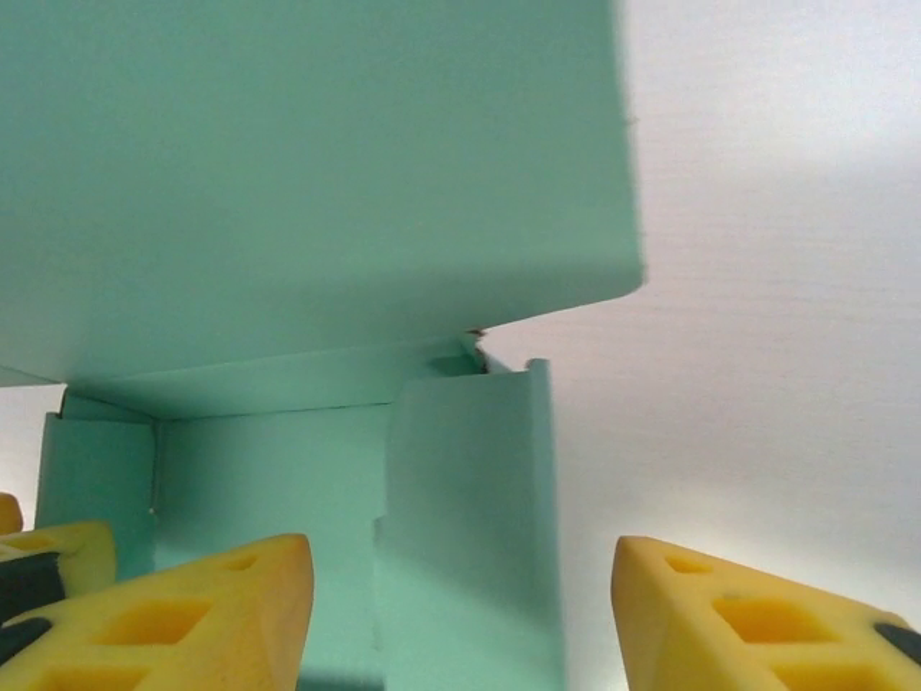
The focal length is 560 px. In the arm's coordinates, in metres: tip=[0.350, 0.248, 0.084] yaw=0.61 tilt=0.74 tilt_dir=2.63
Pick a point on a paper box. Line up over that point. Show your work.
Paper box: at (298, 375)
Where the gripper would land: (558, 519)
Offset right in the image ≈ -0.059 m
Offset up in the image ≈ 0.038 m
Image right, in the arm's axes = (cos(yaw), sin(yaw)) = (cos(0.61), sin(0.61)) = (0.820, 0.573)
Image up, in the arm's axes = (-sin(yaw), cos(yaw)) = (-0.573, 0.820)
Move = offset right * image right + offset up * image up = -0.059 * (0.820, 0.573) + 0.038 * (-0.573, 0.820) = (-0.070, -0.003) m
New position = tip + move = (0.350, 0.248) + (-0.070, -0.003) = (0.280, 0.245) m
Distance to move = sqrt((-0.070)^2 + (-0.003)^2) = 0.070 m
Lined up before the move (within 0.02 m)? 0.070 >= 0.02, so no
